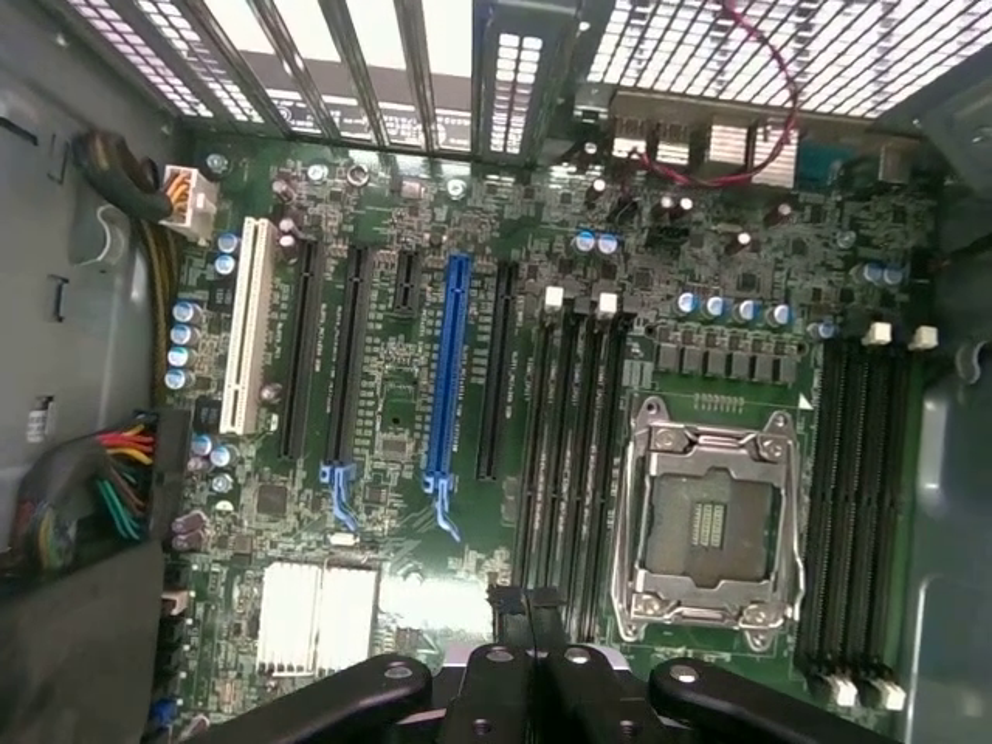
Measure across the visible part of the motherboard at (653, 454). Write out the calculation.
Actual span ≈ 30.4 cm
Opposite edges: (194, 427), (911, 470)
Span in pixels = √((911 - 194)² + (470 - 427)²) = 718 px
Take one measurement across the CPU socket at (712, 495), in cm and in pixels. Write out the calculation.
Actual span ≈ 8.3 cm
Opposite edges: (703, 624), (718, 426)
Span in pixels = √((718 - 703)² + (624 - 426)²) = 199 px
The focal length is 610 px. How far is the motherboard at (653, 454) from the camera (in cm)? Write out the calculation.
Distance = focal length × actual span / span in pixels = 610 × 30.4 / 718 = 25.8 cm
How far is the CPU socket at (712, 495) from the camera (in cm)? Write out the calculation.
Distance = focal length × actual span / span in pixels = 610 × 8.3 / 199 = 25.4 cm
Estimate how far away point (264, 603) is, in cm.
24.6
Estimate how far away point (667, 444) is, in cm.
25.5
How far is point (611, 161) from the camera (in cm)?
25.4
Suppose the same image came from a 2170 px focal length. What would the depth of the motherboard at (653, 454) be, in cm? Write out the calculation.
Distance = focal length × actual span / span in pixels = 2170 × 30.4 / 718 = 91.9 cm
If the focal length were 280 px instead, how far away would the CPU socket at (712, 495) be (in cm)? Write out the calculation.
Distance = focal length × actual span / span in pixels = 280 × 8.3 / 199 = 11.7 cm
